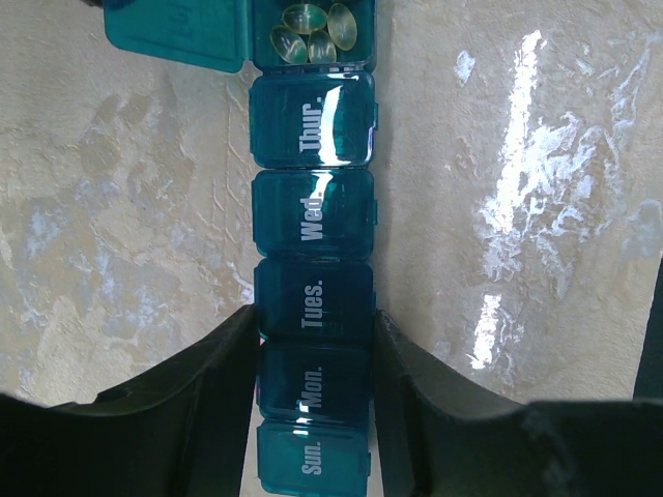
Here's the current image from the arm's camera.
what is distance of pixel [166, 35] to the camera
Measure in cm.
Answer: Roughly 11.3 cm
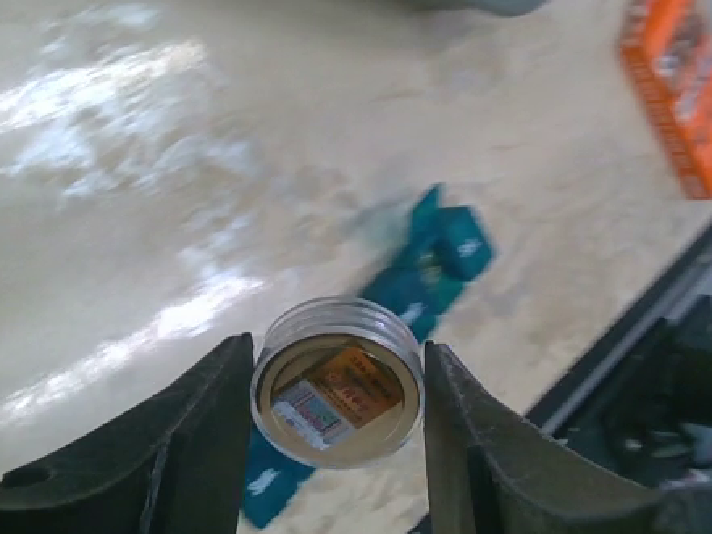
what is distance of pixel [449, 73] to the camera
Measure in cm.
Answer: Roughly 37.7 cm
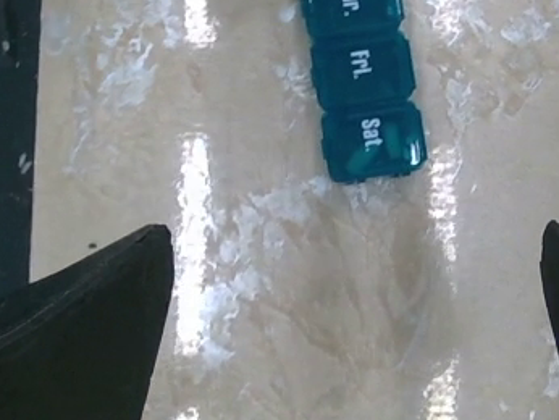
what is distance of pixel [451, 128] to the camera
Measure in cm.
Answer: Roughly 26.6 cm
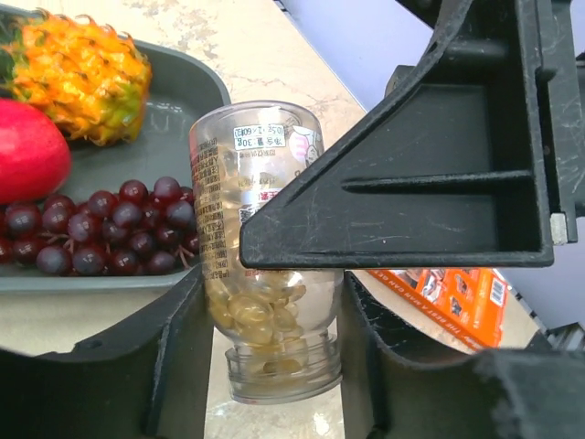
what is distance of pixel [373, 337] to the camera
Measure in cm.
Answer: Roughly 8.9 cm
